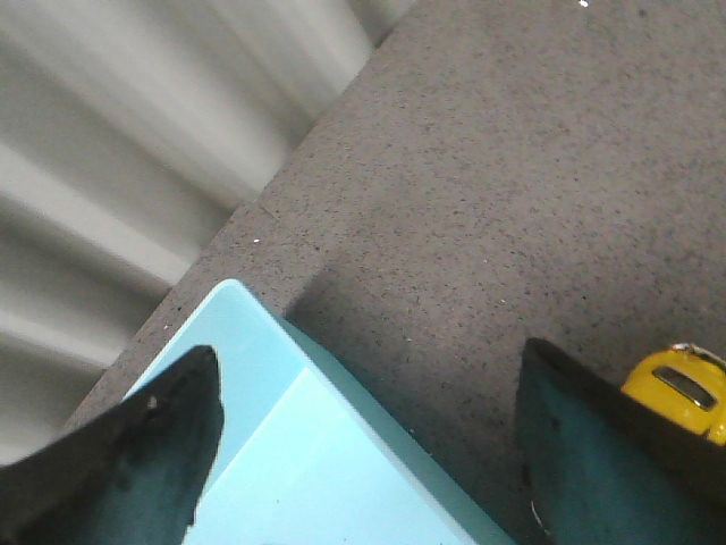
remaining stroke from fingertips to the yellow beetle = 12 cm
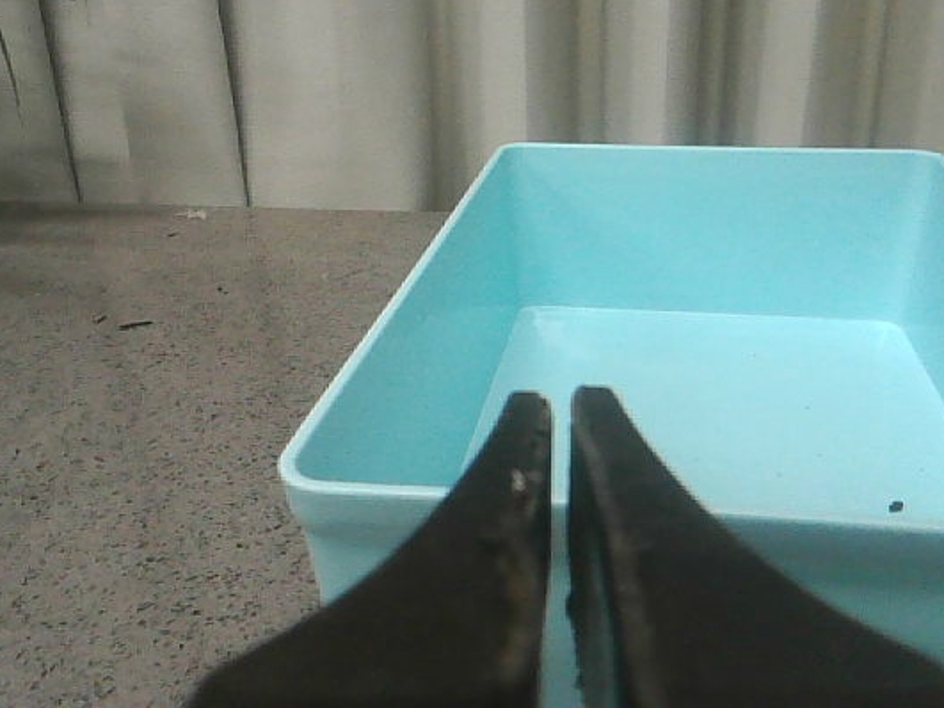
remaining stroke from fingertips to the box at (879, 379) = 29 cm
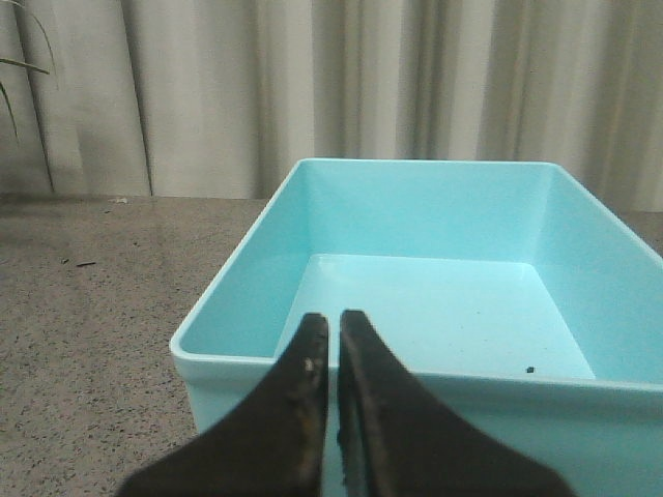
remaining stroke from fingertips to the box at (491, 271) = 33 cm
